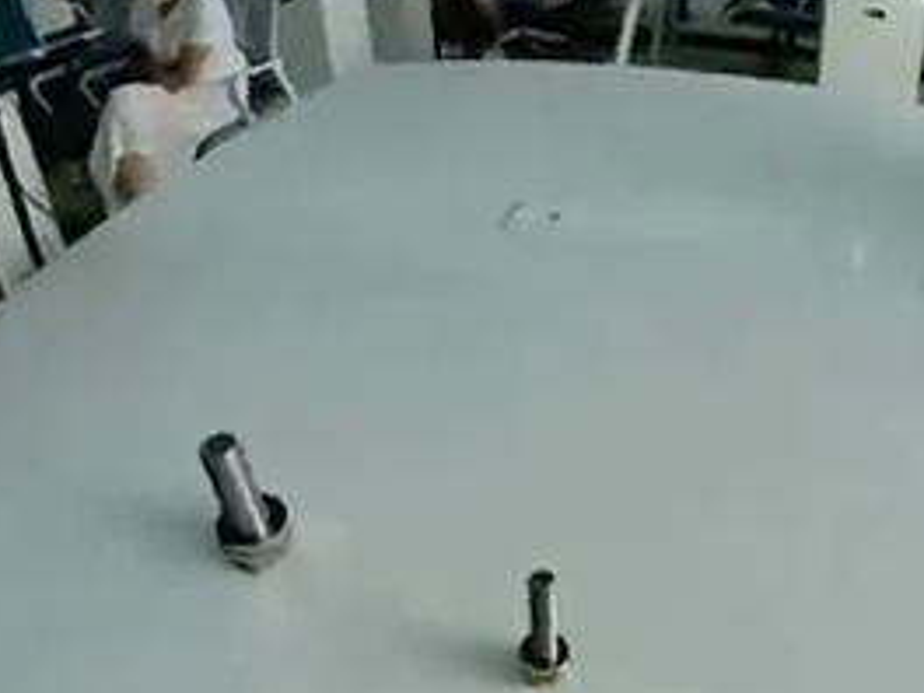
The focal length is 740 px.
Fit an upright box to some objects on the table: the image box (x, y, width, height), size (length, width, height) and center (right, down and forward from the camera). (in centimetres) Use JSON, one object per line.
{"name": "metal bolt", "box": [200, 430, 73, 112], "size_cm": [1.7, 1.7, 6.7], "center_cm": [-9.9, 7.2, 32.1]}

